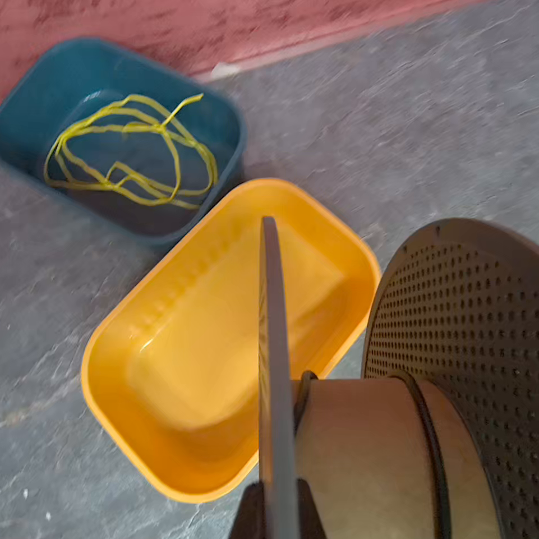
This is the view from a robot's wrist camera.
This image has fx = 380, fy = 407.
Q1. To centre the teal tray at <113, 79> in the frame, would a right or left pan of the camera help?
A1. left

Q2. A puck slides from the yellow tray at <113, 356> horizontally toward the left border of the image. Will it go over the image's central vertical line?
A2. no

